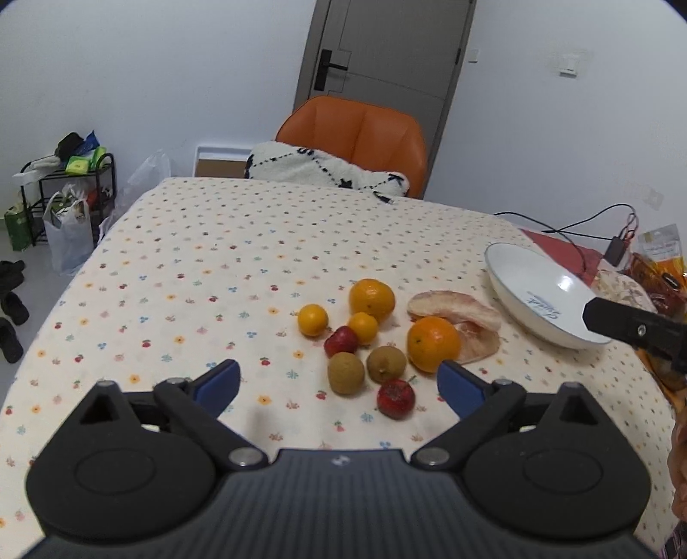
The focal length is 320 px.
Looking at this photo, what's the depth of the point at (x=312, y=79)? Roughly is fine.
1.38 m

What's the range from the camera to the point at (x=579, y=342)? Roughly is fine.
0.25 m

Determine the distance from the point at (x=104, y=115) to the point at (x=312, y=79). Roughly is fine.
1.16 m

